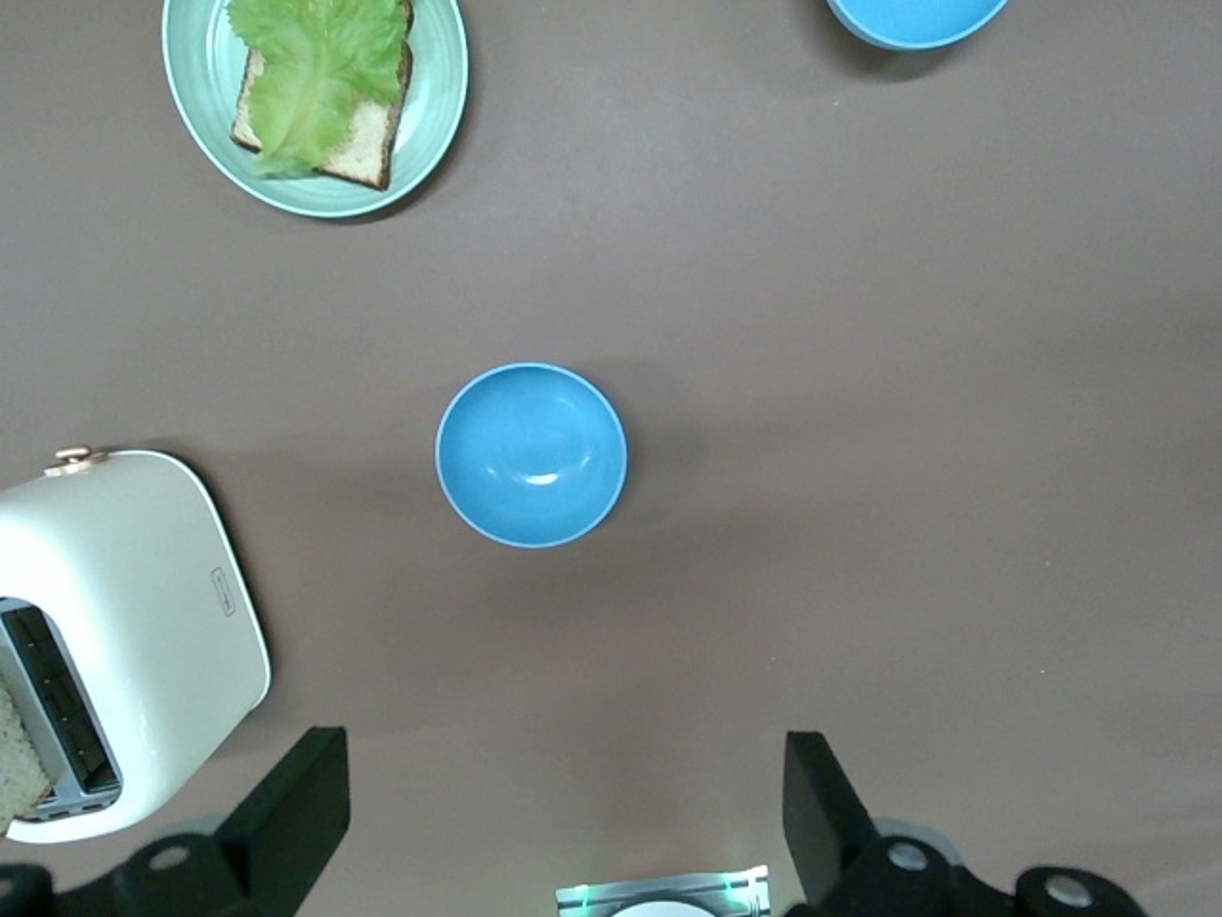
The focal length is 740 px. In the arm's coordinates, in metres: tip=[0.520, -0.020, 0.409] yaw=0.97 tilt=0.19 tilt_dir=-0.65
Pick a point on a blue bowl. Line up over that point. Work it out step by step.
Blue bowl: pixel (531, 455)
Spot straight below the gripper: (606, 410)
Offset right in the picture ≈ -0.058 m
Offset up in the picture ≈ -0.040 m
Picture right, in the arm's axes = (cos(yaw), sin(yaw)) = (cos(0.97), sin(0.97)) = (0.565, 0.825)
Picture up, in the arm's axes = (-sin(yaw), cos(yaw)) = (-0.825, 0.565)
Move = offset right × picture right + offset up × picture up = -0.058 × (0.565, 0.825) + (-0.040) × (-0.825, 0.565) = (0.000, -0.070) m
Goal = tip + move = (0.520, -0.020) + (0.000, -0.070) = (0.520, -0.090) m
Length of the move = √(0.000² + (-0.070)²) = 0.070 m
Already lined up (within 0.02 m)? 0.070 ≥ 0.02, so no
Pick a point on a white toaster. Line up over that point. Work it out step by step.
White toaster: pixel (117, 639)
Spot straight below the gripper: (606, 410)
Offset right in the picture ≈ -0.299 m
Offset up in the picture ≈ -0.112 m
Picture right, in the arm's axes = (cos(yaw), sin(yaw)) = (cos(0.97), sin(0.97)) = (0.565, 0.825)
Picture up, in the arm's axes = (-sin(yaw), cos(yaw)) = (-0.825, 0.565)
Move = offset right × picture right + offset up × picture up = -0.299 × (0.565, 0.825) + (-0.112) × (-0.825, 0.565) = (-0.077, -0.310) m
Goal = tip + move = (0.520, -0.020) + (-0.077, -0.310) = (0.443, -0.330) m
Length of the move = √((-0.077)² + (-0.310)²) = 0.319 m
Already lined up (within 0.02 m)? 0.319 ≥ 0.02, so no
